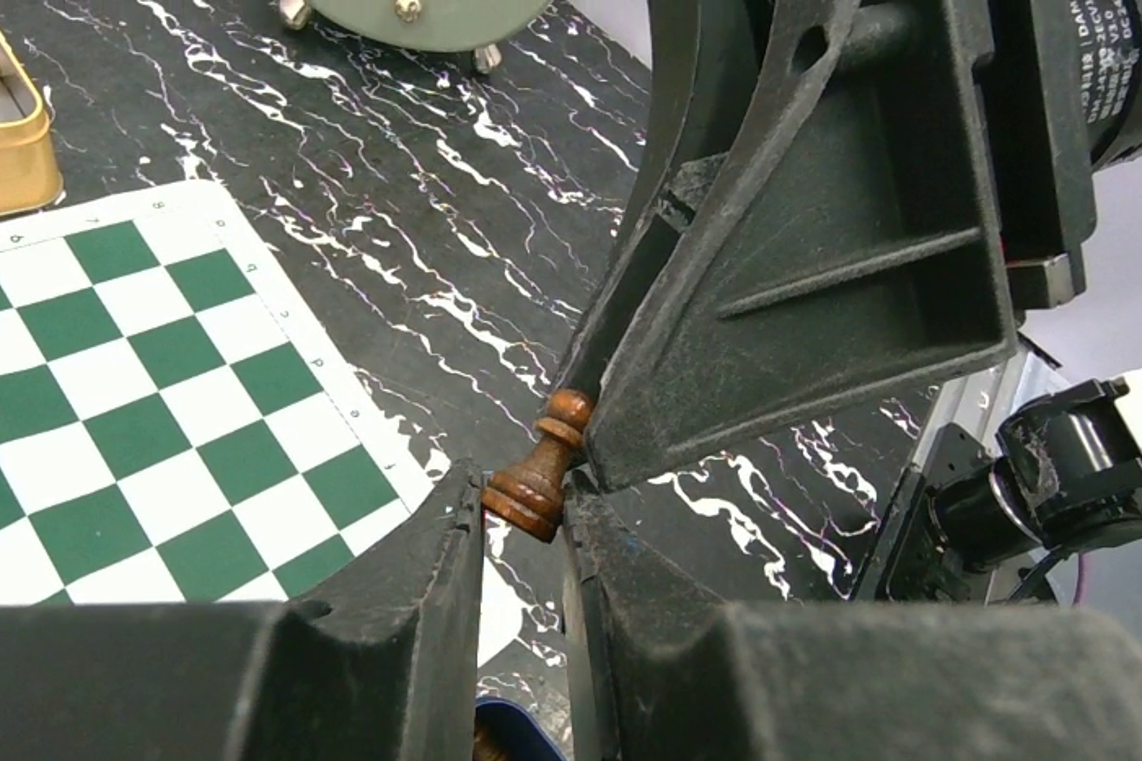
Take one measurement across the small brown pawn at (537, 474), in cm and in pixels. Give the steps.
Physical span ~ 2.8 cm
Opposite edges: (513, 525), (578, 393)
Apparent span = sqrt((578 - 513)**2 + (525 - 393)**2) = 147 px
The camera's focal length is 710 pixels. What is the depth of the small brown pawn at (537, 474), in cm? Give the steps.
Distance = focal length * physical span / apparent span = 710 * 2.8 / 147 = 13.5 cm
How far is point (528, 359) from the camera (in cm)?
45.6
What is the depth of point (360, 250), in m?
0.453
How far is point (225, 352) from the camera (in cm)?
38.0
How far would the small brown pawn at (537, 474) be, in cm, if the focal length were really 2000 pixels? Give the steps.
Distance = focal length * physical span / apparent span = 2000 * 2.8 / 147 = 38.1 cm
